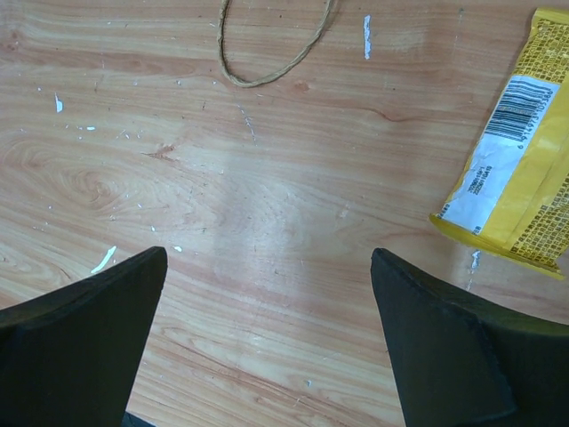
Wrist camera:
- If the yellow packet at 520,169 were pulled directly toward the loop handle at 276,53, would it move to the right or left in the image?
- Left.
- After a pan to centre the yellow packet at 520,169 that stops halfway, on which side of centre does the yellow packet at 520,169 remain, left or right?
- Right.
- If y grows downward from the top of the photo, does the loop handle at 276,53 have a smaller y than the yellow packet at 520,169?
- Yes.
